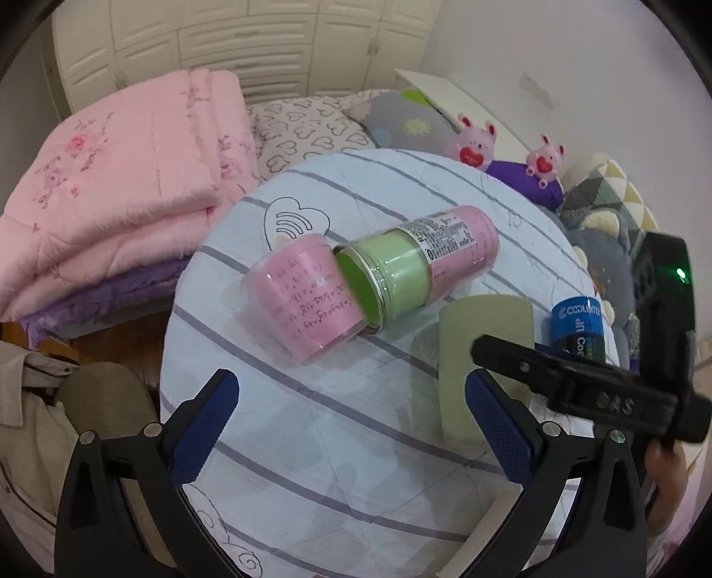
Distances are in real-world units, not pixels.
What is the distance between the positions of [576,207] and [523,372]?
929 mm

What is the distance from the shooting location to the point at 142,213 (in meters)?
0.439

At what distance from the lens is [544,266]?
0.288m

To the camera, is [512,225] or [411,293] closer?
[411,293]

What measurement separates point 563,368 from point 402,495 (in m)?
0.145

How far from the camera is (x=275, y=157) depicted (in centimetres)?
88.0

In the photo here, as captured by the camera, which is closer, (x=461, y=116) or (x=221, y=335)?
(x=221, y=335)

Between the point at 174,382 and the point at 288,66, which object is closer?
the point at 174,382

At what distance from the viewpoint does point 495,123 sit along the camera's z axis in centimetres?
105.6

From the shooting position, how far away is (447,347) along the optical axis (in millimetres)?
182

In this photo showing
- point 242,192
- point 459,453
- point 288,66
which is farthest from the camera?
point 288,66

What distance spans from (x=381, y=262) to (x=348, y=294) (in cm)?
2.8

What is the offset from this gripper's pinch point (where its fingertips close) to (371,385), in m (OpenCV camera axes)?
(0.016, 0.033, 0.063)

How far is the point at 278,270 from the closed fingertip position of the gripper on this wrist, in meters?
0.070

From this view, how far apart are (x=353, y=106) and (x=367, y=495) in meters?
1.397

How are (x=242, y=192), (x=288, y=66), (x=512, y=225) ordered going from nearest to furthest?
(x=512, y=225) → (x=242, y=192) → (x=288, y=66)

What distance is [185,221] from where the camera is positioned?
1.689ft

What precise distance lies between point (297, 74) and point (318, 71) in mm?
138

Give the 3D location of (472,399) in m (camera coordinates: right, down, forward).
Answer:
(0.051, 0.044, 0.100)

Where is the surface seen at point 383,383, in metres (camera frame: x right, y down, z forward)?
(0.025, 0.068, 0.195)

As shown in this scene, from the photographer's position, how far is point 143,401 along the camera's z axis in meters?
0.361

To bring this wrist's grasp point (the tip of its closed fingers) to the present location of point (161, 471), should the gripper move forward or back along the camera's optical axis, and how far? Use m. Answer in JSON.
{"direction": "back", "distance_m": 0.083}

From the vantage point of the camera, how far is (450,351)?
0.179 metres

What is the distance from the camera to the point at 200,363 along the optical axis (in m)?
0.176

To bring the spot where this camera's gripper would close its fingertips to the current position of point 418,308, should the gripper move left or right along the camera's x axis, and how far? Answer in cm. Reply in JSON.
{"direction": "right", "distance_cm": 4.9}

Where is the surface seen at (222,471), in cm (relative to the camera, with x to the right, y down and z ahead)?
(-8.8, 12.3, 14.5)

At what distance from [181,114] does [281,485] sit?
2.992ft
